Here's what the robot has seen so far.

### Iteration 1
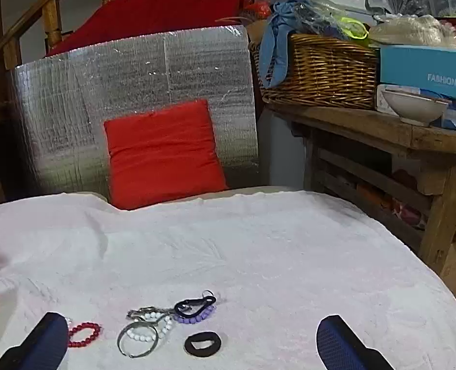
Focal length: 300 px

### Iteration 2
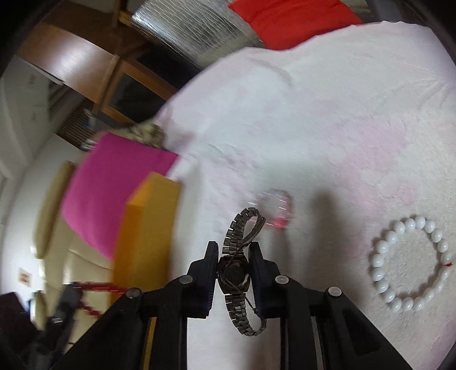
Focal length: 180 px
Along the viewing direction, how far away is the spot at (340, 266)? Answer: around 107 mm
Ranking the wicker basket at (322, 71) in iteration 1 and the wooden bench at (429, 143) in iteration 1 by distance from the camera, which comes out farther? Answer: the wicker basket
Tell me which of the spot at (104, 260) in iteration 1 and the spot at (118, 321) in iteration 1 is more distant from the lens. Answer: the spot at (104, 260) in iteration 1
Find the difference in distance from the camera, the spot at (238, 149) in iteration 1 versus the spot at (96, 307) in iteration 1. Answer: around 818 mm
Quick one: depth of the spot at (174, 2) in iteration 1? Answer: around 1034 mm
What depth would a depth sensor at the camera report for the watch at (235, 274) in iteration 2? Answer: around 109 mm
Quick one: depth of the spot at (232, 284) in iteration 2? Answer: around 104 mm
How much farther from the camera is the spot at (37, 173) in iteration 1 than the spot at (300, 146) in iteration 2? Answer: 939 mm
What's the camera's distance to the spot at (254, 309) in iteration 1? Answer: around 435 mm
